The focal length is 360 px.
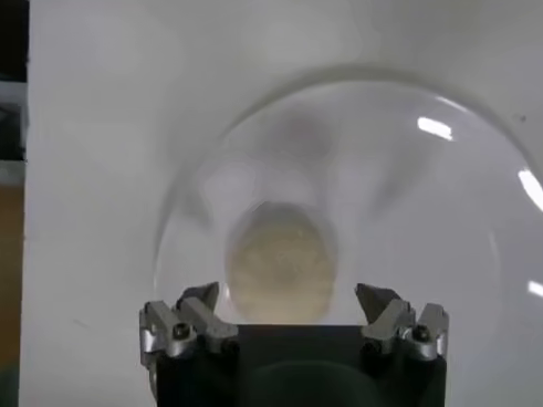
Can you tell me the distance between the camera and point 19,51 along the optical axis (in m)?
0.73

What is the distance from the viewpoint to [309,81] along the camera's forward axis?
0.29m

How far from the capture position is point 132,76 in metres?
0.28

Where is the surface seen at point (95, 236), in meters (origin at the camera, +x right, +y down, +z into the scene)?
(-0.138, 0.026, 0.283)

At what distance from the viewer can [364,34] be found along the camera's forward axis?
0.954 ft

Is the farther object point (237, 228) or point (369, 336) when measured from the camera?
point (237, 228)

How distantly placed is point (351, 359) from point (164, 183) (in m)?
0.20

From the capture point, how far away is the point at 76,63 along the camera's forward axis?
28.1 cm

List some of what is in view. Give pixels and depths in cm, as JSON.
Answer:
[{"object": "baozi", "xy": [281, 262], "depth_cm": 28.1}, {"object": "plate", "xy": [445, 221], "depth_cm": 29.1}]

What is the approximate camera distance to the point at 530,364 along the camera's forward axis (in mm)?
287

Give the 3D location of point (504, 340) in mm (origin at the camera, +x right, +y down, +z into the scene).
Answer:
(189, 110, 290)

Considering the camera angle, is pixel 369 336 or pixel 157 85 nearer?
pixel 369 336

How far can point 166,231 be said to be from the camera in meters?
0.27

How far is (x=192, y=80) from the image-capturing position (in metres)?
0.28

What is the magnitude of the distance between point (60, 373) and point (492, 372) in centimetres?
34.5

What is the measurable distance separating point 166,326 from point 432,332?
111 millimetres

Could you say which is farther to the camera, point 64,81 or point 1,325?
point 1,325

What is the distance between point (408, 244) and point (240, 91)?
0.18 meters
